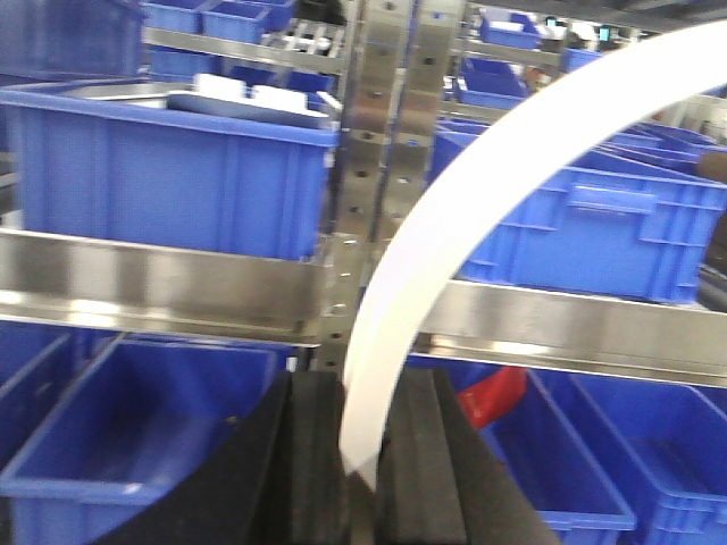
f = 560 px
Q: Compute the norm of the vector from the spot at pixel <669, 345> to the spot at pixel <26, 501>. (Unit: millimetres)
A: About 889 millimetres
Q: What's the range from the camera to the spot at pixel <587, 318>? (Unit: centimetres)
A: About 68.7 centimetres
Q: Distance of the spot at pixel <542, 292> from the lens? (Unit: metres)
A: About 0.677 metres
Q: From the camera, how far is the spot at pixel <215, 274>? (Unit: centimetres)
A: About 62.0 centimetres
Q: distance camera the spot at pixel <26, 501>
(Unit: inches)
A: About 31.8 inches
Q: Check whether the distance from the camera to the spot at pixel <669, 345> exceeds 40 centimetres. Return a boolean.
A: True
